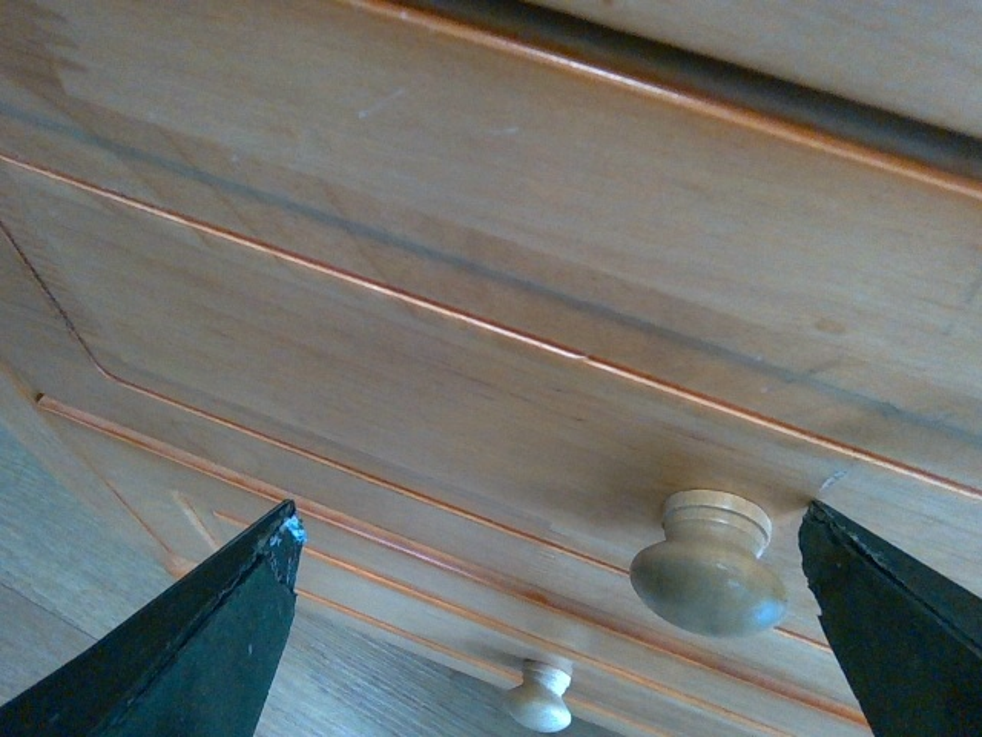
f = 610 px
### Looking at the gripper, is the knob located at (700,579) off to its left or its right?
right

